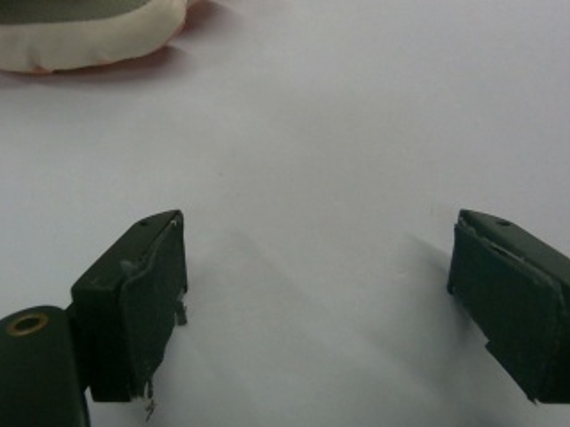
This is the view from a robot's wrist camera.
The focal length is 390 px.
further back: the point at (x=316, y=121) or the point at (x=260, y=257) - the point at (x=316, y=121)
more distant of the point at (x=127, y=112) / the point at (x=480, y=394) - the point at (x=127, y=112)
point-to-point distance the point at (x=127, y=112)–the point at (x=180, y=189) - 0.04 m
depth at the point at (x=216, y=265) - 0.11 m
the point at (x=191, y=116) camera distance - 0.14 m
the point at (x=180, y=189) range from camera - 0.13 m
